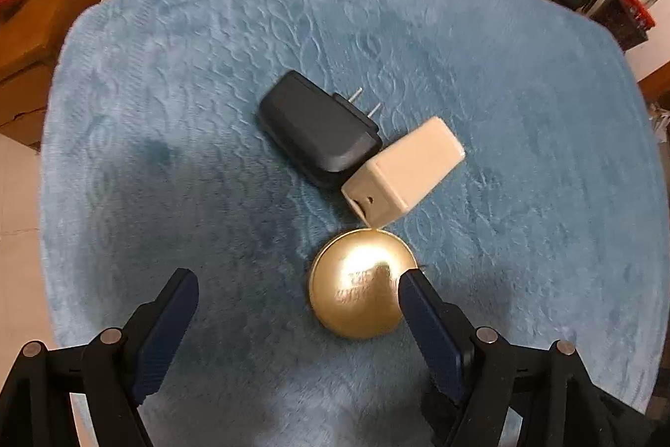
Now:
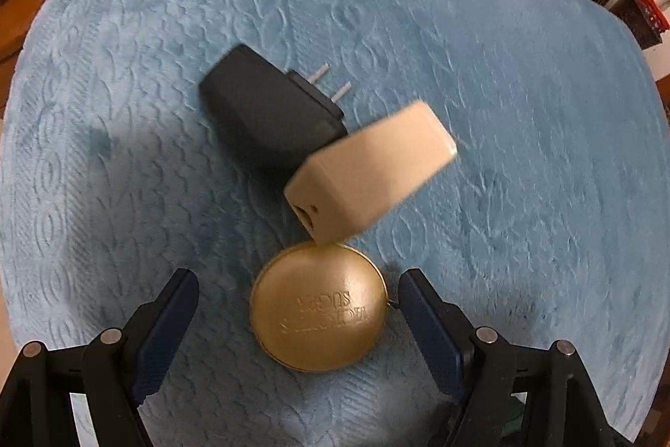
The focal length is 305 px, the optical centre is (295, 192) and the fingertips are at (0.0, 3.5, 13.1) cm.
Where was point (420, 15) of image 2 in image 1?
[427, 41]
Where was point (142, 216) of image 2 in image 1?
[205, 215]
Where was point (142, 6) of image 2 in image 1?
[186, 30]
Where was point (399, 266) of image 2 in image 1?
[424, 247]
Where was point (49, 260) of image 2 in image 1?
[105, 262]
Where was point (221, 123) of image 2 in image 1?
[278, 136]
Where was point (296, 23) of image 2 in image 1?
[328, 51]
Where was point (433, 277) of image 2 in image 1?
[449, 257]
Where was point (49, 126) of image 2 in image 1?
[100, 137]
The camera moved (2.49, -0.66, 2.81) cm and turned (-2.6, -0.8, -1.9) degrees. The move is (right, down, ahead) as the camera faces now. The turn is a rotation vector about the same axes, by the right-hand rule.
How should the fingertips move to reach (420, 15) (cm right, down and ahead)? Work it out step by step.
Match in image 1: (427, 41)
Lens distortion: too large to triangulate
Depth ≈ 14.0 cm
Right of the camera ≈ 7.0 cm
Down from the camera ≈ -10.0 cm
Offset = (right, down, depth) - fingertips = (7.0, -10.0, 14.0) - (0.0, 3.5, 13.1) = (7.0, -13.5, 0.9) cm
Between the fingers? no
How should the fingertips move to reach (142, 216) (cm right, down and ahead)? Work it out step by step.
Match in image 1: (205, 215)
Lens distortion: too large to triangulate
Depth ≈ 12.4 cm
Right of the camera ≈ -6.9 cm
Down from the camera ≈ 1.1 cm
Offset = (right, down, depth) - fingertips = (-6.9, 1.1, 12.4) - (0.0, 3.5, 13.1) = (-6.9, -2.4, -0.7) cm
Between the fingers? no
